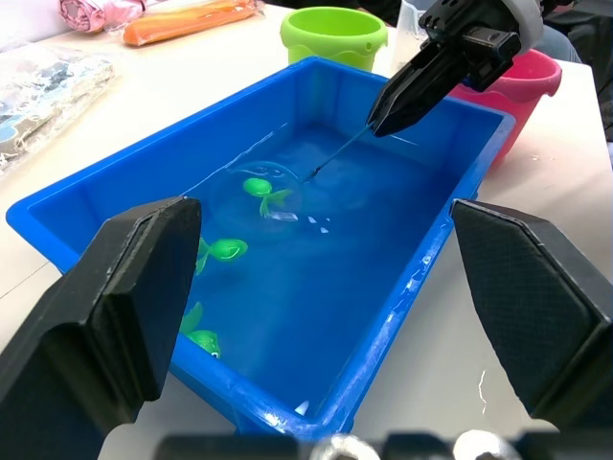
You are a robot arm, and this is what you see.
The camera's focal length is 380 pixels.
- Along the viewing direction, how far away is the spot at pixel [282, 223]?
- 28.5 cm.
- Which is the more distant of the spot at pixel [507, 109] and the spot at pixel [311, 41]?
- The spot at pixel [311, 41].
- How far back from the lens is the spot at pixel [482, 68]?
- 24.3 cm.
